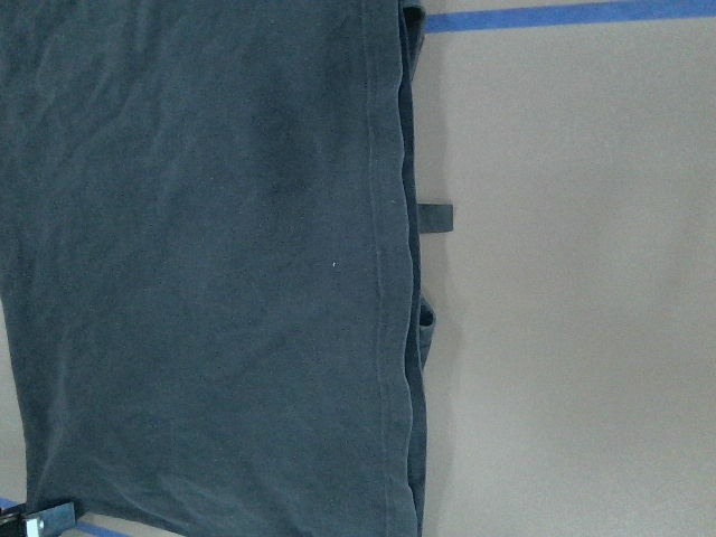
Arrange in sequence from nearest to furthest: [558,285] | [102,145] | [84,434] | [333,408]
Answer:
[558,285], [333,408], [102,145], [84,434]

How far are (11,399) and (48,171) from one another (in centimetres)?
20.5

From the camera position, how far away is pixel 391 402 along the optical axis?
32.6 cm

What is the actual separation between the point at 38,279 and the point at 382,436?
11.85 inches

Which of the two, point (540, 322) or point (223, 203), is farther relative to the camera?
point (223, 203)

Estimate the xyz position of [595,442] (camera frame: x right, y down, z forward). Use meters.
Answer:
(0.138, 0.103, 0.303)

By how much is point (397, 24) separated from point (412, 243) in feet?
0.403

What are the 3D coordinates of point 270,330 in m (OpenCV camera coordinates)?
(-0.060, 0.043, 0.348)

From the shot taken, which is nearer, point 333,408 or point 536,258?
point 536,258

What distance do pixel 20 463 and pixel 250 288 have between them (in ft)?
0.963

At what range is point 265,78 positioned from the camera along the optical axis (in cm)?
32.2

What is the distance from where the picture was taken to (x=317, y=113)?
31.5cm

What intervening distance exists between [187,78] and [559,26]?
0.230 m

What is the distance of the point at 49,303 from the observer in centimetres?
41.5

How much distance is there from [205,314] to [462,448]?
0.195 m

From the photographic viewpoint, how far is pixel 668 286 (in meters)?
0.278

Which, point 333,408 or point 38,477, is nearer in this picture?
point 333,408

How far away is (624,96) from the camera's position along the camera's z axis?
27.1 centimetres

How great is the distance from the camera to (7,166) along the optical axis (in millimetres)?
405

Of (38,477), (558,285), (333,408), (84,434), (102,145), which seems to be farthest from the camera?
(38,477)

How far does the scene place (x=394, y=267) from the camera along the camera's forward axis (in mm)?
310

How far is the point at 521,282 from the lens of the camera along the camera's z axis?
302mm

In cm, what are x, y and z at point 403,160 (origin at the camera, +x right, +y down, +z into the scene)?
(2.6, -6.2, 30.3)
